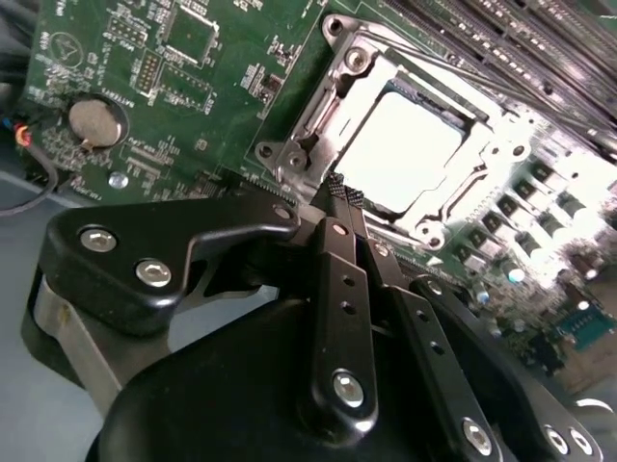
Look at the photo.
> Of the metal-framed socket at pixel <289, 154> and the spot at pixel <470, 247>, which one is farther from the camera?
spot at pixel <470, 247>
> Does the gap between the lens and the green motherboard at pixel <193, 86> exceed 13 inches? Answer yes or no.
No.
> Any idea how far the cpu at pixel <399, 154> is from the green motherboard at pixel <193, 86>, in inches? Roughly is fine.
3
